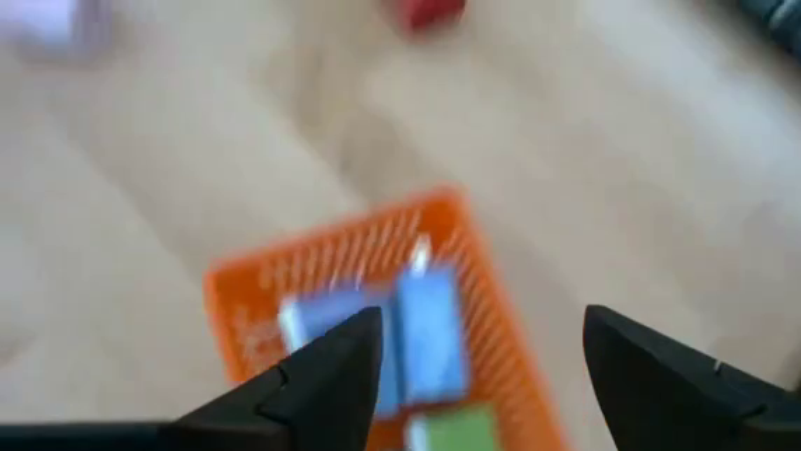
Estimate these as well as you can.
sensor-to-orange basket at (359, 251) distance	199 millimeters
